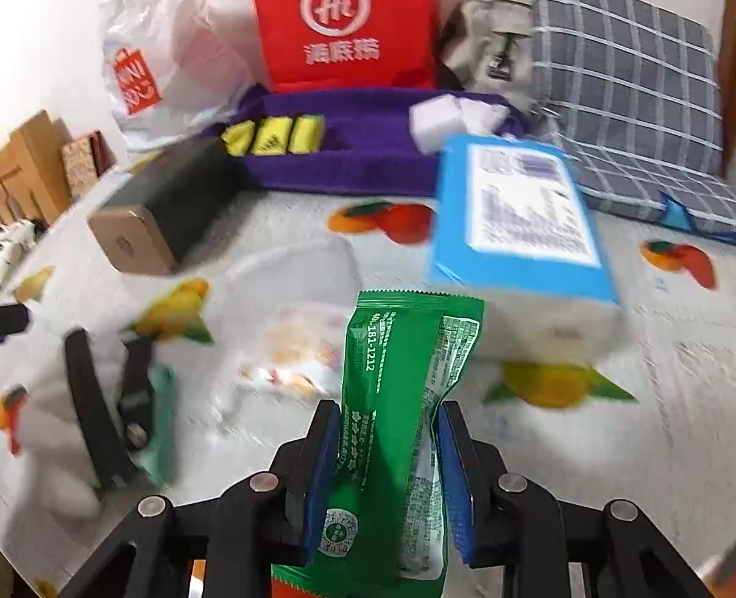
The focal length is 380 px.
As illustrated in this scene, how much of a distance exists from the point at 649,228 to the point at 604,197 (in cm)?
5.5

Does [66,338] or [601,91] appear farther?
[601,91]

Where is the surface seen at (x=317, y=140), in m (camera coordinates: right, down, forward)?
(-0.051, -0.155, 0.342)

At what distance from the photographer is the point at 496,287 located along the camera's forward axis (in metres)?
0.151

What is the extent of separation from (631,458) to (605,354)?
0.064 metres

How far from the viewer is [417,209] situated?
0.951 ft

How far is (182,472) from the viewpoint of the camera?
16.0 cm

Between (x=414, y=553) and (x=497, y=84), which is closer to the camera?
(x=414, y=553)

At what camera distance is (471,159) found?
224 millimetres

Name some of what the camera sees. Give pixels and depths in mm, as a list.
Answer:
- green wipes packet (403, 420): 110 mm

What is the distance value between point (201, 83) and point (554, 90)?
43.5cm

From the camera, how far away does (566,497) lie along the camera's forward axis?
133 millimetres

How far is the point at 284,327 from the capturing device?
0.218 meters

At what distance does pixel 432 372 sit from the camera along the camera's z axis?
0.121 metres

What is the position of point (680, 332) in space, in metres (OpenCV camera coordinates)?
(0.204, 0.020, 0.182)

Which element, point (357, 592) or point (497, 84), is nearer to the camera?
point (357, 592)

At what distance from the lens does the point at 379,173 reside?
29.3cm

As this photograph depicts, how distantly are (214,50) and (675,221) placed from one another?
578 millimetres
